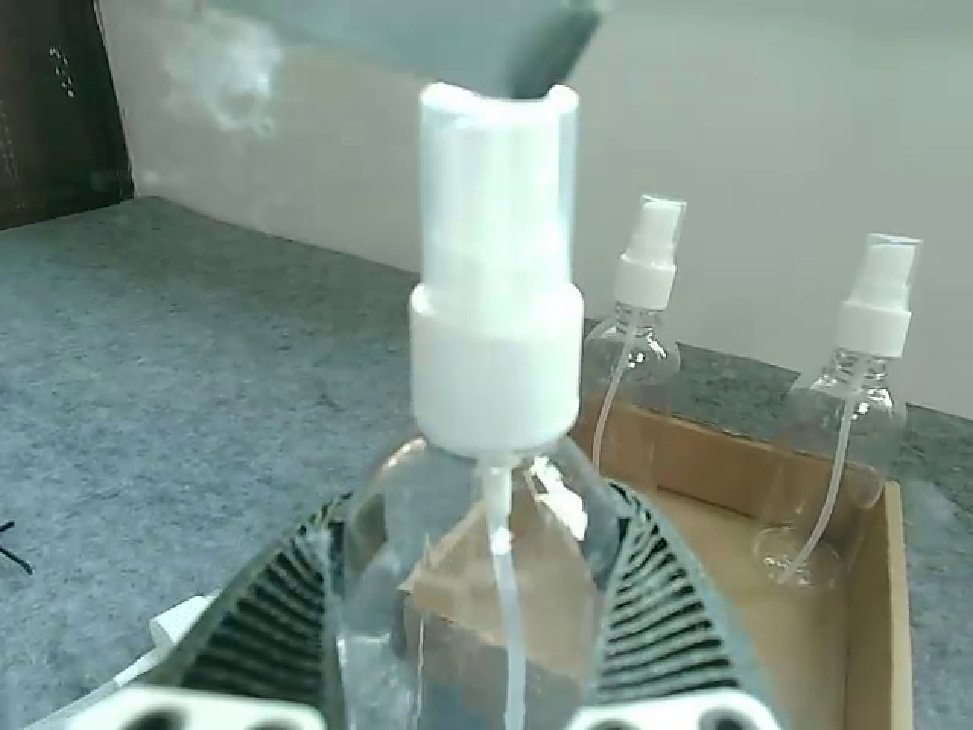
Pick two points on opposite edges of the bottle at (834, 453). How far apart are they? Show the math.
True size ≈ 14.8 cm
Edge pixels: (802, 584), (889, 235)
Size in pixels = sqrt((889 - 802)^2 + (584 - 235)^2) = 360 px
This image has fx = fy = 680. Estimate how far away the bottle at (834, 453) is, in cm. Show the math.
Distance = focal length * true size / size in pixels = 680 * 14.8 / 360 = 28.0 cm
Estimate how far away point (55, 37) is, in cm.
60.4
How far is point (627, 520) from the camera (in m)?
0.105
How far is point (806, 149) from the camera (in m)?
0.400
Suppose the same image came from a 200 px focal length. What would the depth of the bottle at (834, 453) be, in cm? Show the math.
Distance = focal length * true size / size in pixels = 200 * 14.8 / 360 = 8.2 cm
